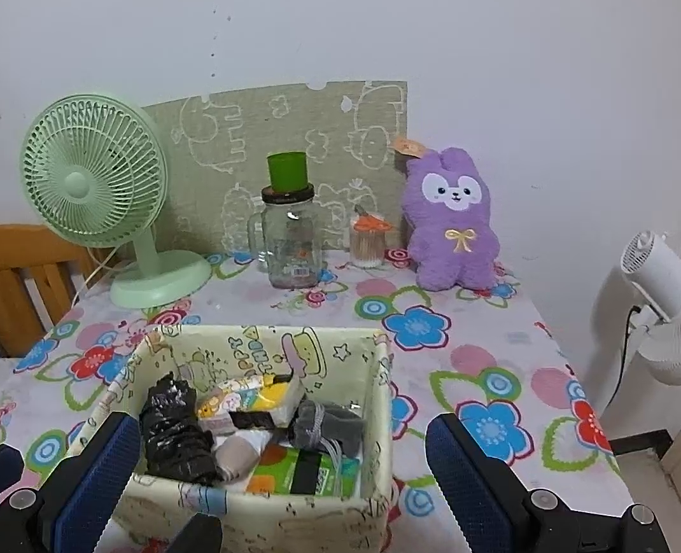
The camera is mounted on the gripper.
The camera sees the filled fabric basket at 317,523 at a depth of 17 cm.
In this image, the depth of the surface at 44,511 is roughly 5 cm.
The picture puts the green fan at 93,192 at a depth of 40 cm.
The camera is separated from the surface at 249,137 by 60 cm.
